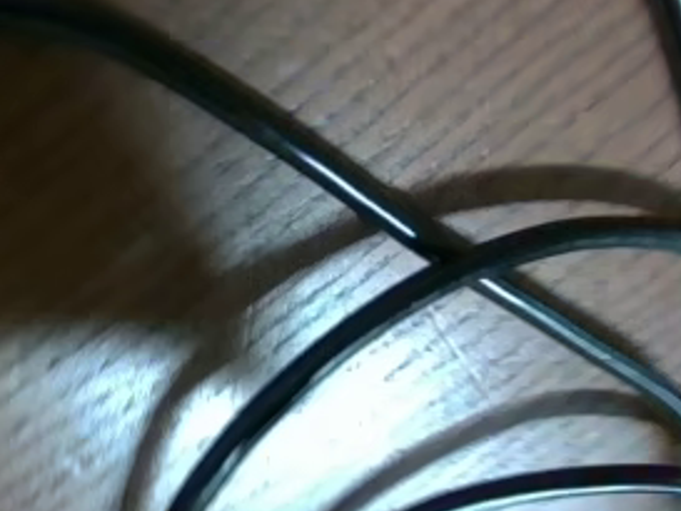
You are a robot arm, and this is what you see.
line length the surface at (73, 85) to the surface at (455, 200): 55 millimeters
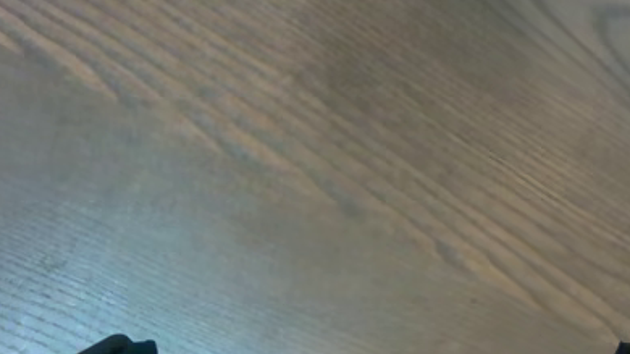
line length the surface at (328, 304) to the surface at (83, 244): 165 millimeters
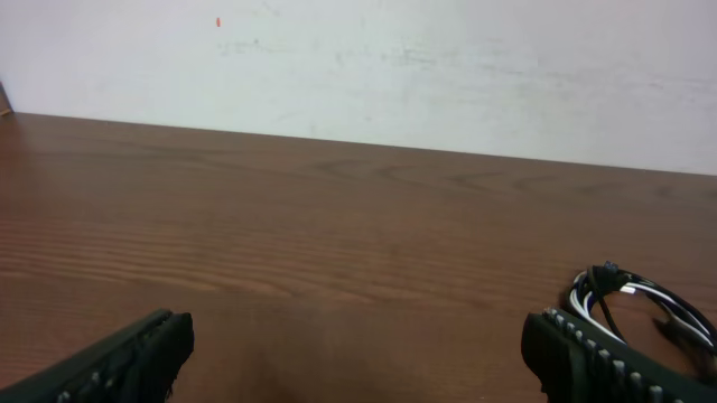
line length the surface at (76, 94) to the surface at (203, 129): 204 millimeters
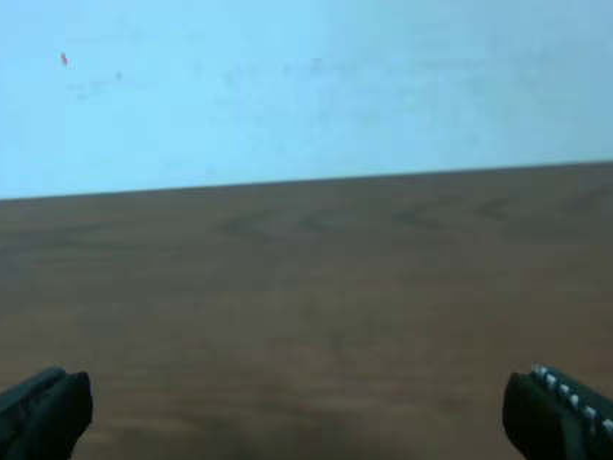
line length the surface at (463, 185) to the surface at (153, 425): 454 millimeters
